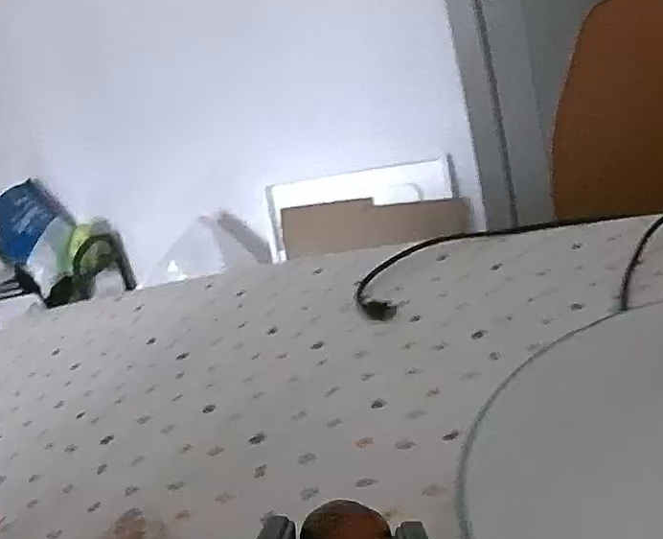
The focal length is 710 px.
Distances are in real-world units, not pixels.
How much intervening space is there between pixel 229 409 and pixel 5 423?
6.18 inches

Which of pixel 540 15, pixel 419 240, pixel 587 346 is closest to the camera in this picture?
pixel 587 346

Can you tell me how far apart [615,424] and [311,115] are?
1540 millimetres

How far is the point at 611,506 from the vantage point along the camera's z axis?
0.206m

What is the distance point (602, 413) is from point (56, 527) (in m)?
0.232

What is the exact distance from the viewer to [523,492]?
0.654 feet

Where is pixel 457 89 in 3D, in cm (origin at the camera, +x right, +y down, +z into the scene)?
(28.6, -42.0, 160.3)

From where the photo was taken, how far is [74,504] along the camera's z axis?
11.72 inches

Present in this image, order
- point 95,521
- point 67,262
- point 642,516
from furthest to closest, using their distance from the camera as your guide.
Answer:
point 67,262, point 95,521, point 642,516

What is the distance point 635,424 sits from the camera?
0.233 metres

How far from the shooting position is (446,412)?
295 mm

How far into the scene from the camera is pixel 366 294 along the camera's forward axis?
1.442 feet

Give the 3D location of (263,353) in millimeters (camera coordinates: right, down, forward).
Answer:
(-38, 46, 396)

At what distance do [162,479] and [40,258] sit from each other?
164.1cm

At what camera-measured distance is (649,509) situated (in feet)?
0.668

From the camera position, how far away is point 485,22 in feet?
4.960

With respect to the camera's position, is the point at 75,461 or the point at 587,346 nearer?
the point at 587,346

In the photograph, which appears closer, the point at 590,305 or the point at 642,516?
the point at 642,516

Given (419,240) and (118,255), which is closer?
(419,240)

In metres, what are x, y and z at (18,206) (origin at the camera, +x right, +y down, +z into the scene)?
(-0.835, -0.187, 1.789)

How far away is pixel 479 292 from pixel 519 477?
20.4 centimetres

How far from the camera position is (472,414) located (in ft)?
0.952

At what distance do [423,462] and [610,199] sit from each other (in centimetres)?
39.1
